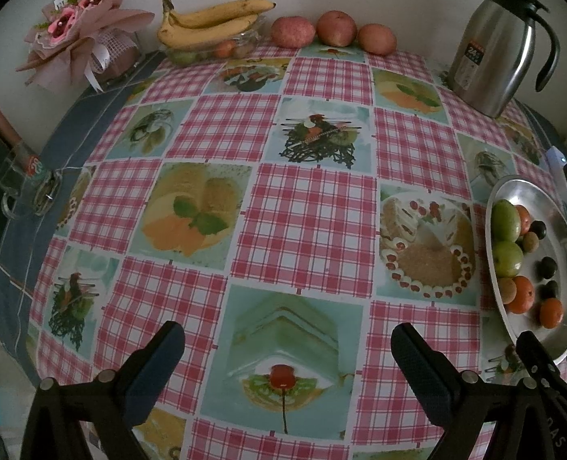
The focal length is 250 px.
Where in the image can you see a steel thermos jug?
(492, 50)

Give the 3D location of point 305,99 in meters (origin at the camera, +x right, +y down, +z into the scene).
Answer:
(0.028, -0.173, 0.295)

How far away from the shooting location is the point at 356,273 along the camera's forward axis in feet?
0.66

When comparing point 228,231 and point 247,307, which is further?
point 228,231

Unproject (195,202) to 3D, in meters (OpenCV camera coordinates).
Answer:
(-0.088, -0.029, 0.240)

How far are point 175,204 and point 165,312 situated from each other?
109 mm

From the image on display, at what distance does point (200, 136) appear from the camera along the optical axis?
28.0 cm

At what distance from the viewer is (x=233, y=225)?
0.743 ft

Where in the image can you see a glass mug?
(22, 184)

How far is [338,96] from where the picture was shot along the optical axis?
11.60 inches

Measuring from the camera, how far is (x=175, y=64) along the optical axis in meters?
0.37

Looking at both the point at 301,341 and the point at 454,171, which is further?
the point at 454,171

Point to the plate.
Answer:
[565,249]

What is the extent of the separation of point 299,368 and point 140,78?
56.1 centimetres

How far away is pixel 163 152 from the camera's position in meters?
0.27

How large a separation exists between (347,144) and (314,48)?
263 mm

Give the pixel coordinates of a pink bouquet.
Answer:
(75, 34)

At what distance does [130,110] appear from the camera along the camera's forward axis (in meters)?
0.33

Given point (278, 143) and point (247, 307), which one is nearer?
point (247, 307)

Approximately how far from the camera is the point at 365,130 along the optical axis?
26.7 centimetres

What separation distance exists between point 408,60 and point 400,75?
3.60 inches
